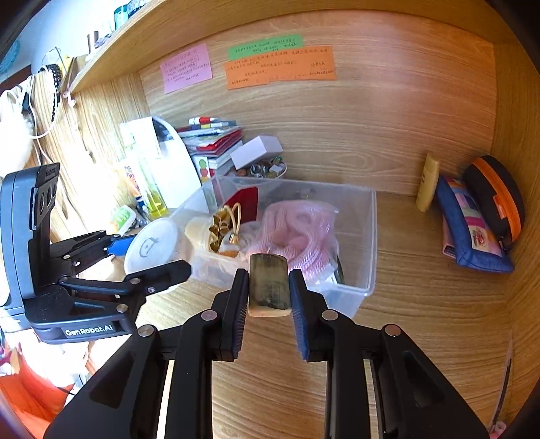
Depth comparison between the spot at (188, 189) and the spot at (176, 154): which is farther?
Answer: spot at (188, 189)
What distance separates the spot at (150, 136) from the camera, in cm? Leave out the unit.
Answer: 27.0
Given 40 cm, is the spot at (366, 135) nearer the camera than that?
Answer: yep
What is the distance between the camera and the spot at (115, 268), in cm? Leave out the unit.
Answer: 31.3
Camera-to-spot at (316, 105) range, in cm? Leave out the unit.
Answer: 31.5
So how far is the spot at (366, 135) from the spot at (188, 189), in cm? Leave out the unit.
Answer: 34.6
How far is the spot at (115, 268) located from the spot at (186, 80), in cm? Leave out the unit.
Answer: 42.0
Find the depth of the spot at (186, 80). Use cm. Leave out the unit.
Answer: 35.7
